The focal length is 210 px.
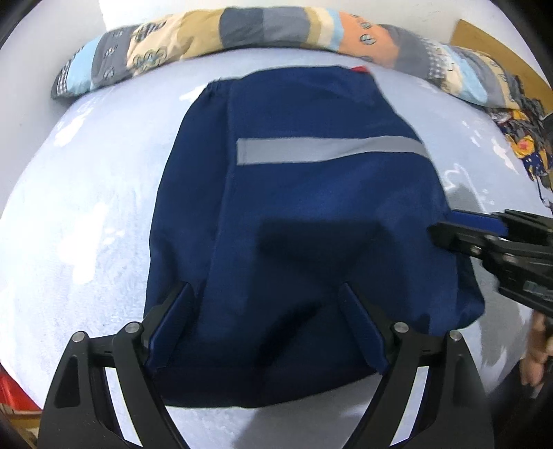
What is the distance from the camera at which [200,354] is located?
98 mm

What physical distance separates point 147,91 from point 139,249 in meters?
0.369

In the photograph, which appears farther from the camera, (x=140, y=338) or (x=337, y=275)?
(x=337, y=275)

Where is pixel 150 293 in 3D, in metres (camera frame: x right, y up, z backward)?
(-0.076, -0.044, -0.121)

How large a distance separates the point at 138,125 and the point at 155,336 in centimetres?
32.7

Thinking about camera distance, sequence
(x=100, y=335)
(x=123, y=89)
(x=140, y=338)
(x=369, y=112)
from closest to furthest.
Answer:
(x=140, y=338) < (x=100, y=335) < (x=369, y=112) < (x=123, y=89)

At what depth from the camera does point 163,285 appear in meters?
0.120

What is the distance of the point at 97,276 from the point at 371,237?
0.780ft

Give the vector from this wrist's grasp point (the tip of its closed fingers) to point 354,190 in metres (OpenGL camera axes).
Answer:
(0.063, 0.060, -0.011)

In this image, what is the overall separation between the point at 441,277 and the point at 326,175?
0.373ft

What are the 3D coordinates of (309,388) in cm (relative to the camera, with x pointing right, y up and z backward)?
(2.3, -8.9, -9.0)

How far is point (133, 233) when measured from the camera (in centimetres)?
17.8

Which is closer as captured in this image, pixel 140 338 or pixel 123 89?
pixel 140 338

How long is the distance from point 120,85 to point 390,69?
747 mm

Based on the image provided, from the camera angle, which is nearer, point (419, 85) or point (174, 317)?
point (174, 317)

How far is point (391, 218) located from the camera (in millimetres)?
133

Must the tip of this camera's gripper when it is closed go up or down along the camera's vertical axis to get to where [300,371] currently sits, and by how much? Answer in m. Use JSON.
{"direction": "down", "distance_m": 0.042}

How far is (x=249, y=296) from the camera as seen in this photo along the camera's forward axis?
0.365 ft

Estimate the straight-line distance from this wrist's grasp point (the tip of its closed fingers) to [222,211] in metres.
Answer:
0.052

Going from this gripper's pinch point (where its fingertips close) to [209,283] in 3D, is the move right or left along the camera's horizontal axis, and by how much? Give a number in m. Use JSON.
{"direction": "left", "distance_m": 0.033}

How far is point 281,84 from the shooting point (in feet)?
0.591

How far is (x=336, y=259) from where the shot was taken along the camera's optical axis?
0.396 ft

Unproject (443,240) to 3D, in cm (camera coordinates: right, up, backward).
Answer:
(12.6, -1.0, -11.3)

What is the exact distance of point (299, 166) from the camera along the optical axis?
5.99 inches

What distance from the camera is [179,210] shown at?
0.452 ft

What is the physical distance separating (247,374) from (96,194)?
262mm

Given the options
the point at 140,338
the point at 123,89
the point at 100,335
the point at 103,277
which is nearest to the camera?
the point at 140,338
